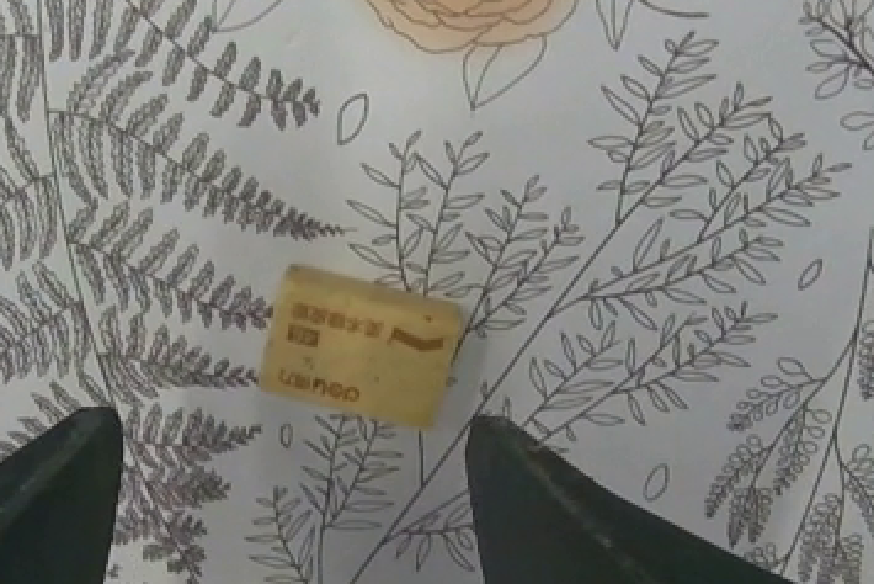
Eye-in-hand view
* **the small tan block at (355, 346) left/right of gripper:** right
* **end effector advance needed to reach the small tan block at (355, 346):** 0.022m
